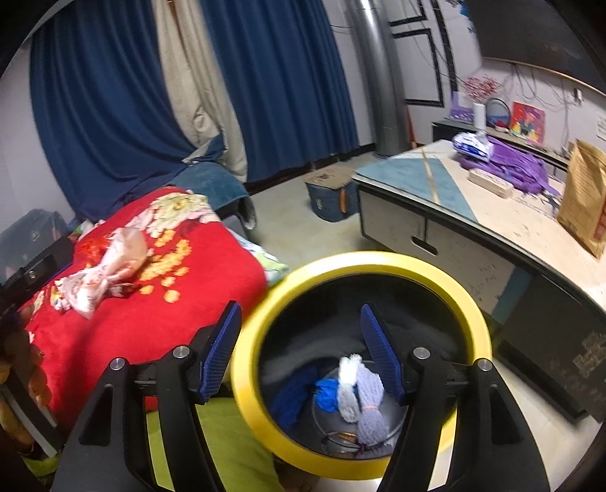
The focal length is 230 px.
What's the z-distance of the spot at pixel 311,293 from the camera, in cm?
31.4 cm
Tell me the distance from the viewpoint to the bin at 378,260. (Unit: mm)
296 mm
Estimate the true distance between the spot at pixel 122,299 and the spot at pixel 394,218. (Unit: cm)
73.7 cm
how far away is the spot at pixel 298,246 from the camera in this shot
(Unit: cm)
125.1 cm
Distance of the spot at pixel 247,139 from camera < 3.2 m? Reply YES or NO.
YES
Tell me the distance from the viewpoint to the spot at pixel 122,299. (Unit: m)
0.231 m
